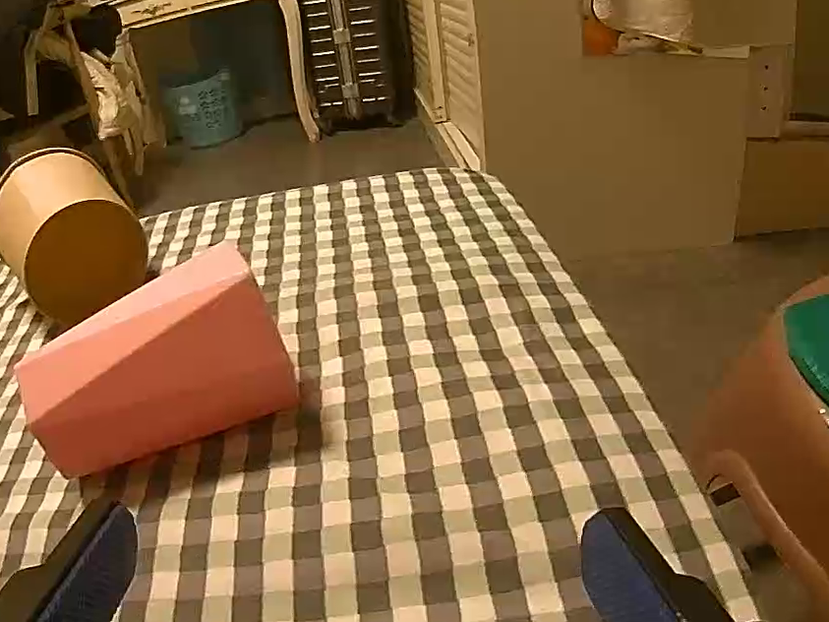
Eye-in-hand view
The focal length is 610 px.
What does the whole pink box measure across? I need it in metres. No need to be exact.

0.06

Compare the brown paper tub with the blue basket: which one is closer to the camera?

brown paper tub

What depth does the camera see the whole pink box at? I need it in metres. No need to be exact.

0.20

